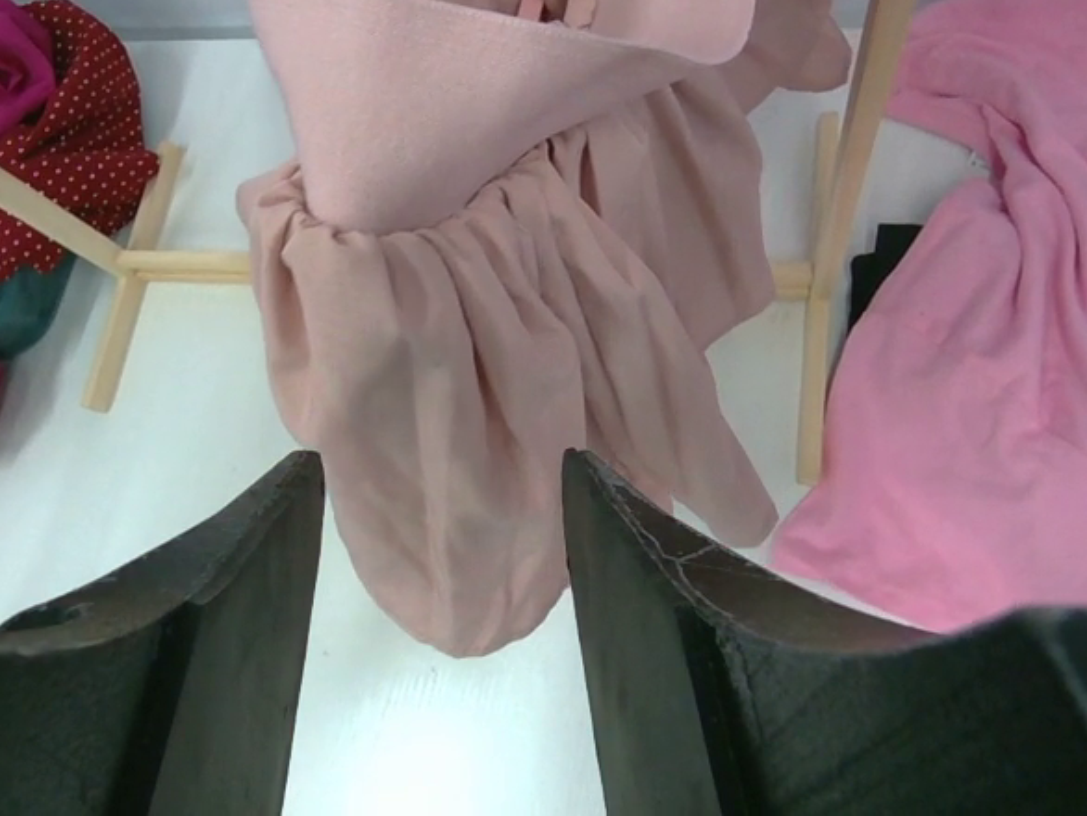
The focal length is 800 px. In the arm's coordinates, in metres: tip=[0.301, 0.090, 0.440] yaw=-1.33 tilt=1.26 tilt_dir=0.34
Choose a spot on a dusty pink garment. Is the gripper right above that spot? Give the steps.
Dusty pink garment: pixel (509, 264)
Going straight down, the gripper lands at: (649, 615)
Gap right in the picture ≈ 0.003 m
Gap up in the picture ≈ 0.065 m
Picture right, in the arm's axes = (cos(yaw), sin(yaw)) = (cos(-1.33), sin(-1.33)) = (0.238, -0.971)
Picture up, in the arm's axes = (-sin(yaw), cos(yaw)) = (0.971, 0.238)
Move = gap right · picture right + gap up · picture up = 0.003 · (0.238, -0.971) + 0.065 · (0.971, 0.238) = (0.064, 0.013) m
Target = tip + move = (0.301, 0.090) + (0.064, 0.013) = (0.365, 0.103) m
Length of the move = √(0.064² + 0.013²) = 0.065 m
Lined up (within 0.02 m)? 0.065 ≥ 0.02, so no
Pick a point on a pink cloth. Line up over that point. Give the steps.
Pink cloth: pixel (1034, 427)
Going straight down, the gripper lands at: (649, 615)
Gap right in the picture ≈ 0.223 m
Gap up in the picture ≈ 0.090 m
Picture right, in the arm's axes = (cos(yaw), sin(yaw)) = (cos(-1.33), sin(-1.33)) = (0.238, -0.971)
Picture up, in the arm's axes = (-sin(yaw), cos(yaw)) = (0.971, 0.238)
Move = gap right · picture right + gap up · picture up = 0.223 · (0.238, -0.971) + 0.090 · (0.971, 0.238) = (0.140, -0.195) m
Target = tip + move = (0.301, 0.090) + (0.140, -0.195) = (0.441, -0.105) m
Length of the move = √(0.140² + (-0.195)²) = 0.240 m
Lined up already (within 0.02 m)? 0.240 ≥ 0.02, so no
